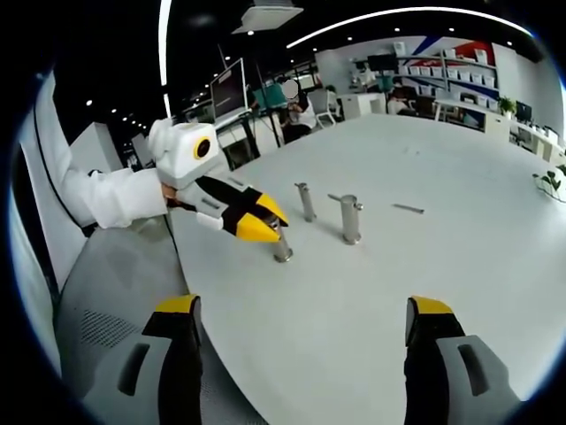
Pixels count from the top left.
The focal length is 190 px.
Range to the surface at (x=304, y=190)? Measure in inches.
10.3 inches
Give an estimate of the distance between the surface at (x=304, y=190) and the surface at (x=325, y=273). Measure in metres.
0.116 metres
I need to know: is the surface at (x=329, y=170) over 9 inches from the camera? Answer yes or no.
yes
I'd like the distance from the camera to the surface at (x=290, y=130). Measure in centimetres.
231.1 centimetres
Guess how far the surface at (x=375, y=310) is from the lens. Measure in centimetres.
15.7 centimetres
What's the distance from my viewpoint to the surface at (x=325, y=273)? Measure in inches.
8.4 inches
